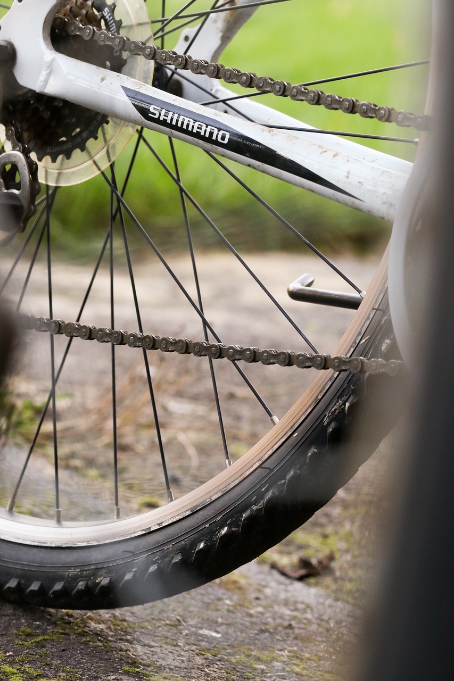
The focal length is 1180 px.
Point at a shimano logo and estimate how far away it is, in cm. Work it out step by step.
Pixel: (188, 124)
Opposite edges: (148, 110), (228, 139)
Apparent span = √((228 - 148)² + (139 - 110)²) = 85 px
Physical span ≈ 4.8 cm
Depth = focal length · physical span / apparent span = 1180 · 4.8 / 85 = 66.6 cm
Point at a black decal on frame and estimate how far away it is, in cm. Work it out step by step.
Pixel: (221, 136)
Opposite edges: (123, 89), (358, 199)
Apparent span = √((358 - 123)² + (199 - 89)²) = 259 px
Physical span ≈ 14.6 cm
Depth = focal length · physical span / apparent span = 1180 · 14.6 / 259 = 66.5 cm
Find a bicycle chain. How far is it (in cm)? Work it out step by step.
Pixel: (208, 347)
Opposite edges: (21, 325), (397, 371)
Apparent span = √((397 - 21)² + (371 - 325)²) = 379 px
Physical span ≈ 22.1 cm
Depth = focal length · physical span / apparent span = 1180 · 22.1 / 379 = 68.8 cm
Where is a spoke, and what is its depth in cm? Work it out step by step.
Pixel: (114, 370)
Opposite edges: (111, 166), (116, 517)
Apparent span = √((116 - 111)² + (517 - 166)²) = 351 px
Physical span ≈ 24.1 cm
Depth = focal length · physical span / apparent span = 1180 · 24.1 / 351 = 81.0 cm
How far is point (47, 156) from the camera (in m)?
0.779
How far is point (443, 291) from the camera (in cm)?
48.7
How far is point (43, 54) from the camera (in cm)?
70.1
